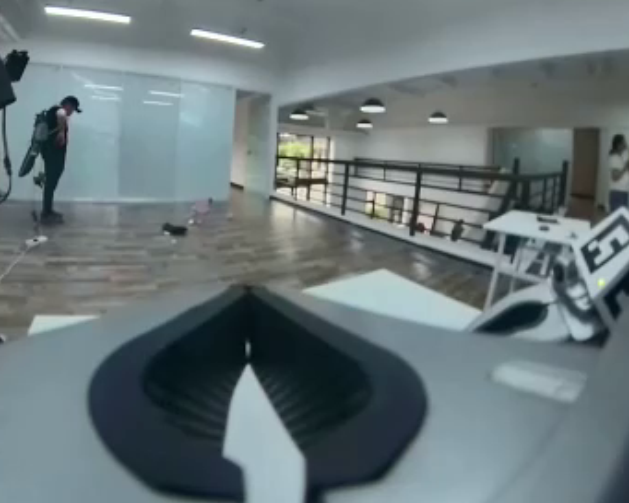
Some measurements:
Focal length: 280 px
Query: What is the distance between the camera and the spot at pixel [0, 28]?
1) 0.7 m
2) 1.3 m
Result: 2
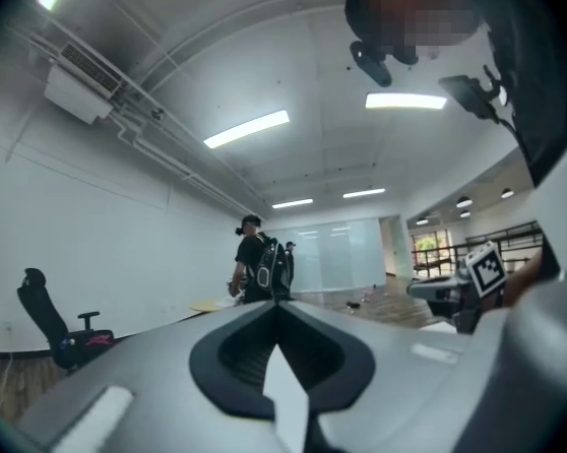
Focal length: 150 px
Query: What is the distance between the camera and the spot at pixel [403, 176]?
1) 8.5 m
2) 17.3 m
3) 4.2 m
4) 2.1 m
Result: 3
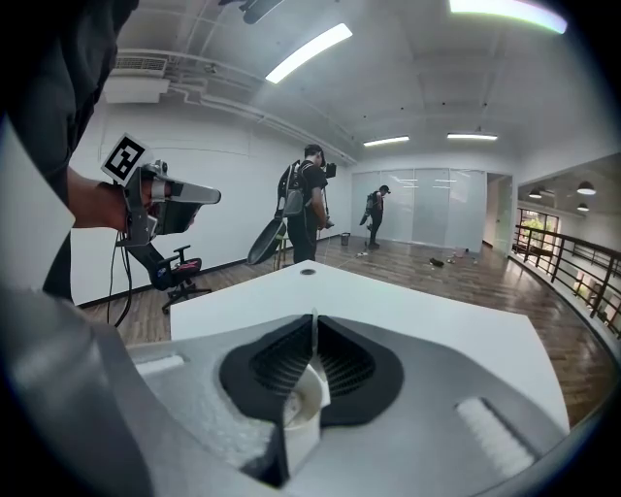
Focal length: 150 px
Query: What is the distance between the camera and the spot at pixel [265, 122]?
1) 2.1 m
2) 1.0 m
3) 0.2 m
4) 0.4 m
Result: 1
